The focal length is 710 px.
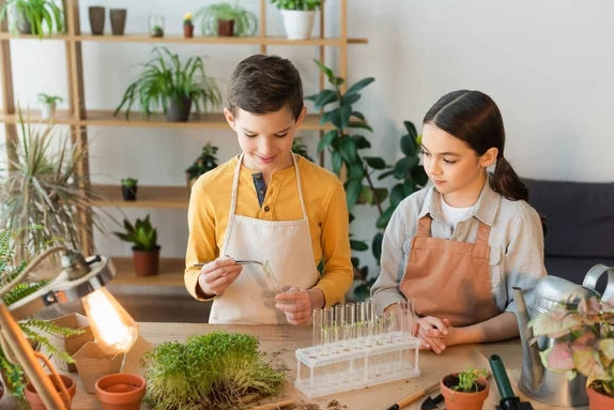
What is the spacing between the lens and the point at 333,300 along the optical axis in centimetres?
209

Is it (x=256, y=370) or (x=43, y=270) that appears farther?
(x=43, y=270)

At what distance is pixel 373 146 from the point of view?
13.5ft

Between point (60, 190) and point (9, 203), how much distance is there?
10.4 inches

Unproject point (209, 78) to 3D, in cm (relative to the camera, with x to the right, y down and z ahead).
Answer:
(-55, -71, 398)

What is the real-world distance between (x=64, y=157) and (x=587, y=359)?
315 centimetres

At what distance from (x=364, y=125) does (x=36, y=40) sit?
190 centimetres

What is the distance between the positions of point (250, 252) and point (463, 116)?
734 mm

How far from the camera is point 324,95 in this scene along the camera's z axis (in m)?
3.63

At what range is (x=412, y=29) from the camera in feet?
12.9

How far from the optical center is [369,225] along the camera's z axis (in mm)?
4202

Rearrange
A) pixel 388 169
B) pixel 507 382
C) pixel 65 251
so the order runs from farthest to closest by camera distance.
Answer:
pixel 388 169, pixel 507 382, pixel 65 251

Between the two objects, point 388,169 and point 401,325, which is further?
point 388,169

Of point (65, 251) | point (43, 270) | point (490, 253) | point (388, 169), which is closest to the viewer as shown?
point (65, 251)

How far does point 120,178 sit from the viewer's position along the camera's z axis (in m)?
4.16

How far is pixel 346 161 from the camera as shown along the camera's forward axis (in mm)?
3689

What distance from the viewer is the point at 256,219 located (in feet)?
6.87

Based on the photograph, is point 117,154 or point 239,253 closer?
point 239,253

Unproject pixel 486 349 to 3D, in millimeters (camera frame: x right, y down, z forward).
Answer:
(464, 374, 1830)

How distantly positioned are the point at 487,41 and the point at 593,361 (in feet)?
9.37

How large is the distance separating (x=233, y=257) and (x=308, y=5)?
193cm

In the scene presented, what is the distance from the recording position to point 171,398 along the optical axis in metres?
1.49

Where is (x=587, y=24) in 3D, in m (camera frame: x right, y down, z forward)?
(1.54, -0.99, 3.87)
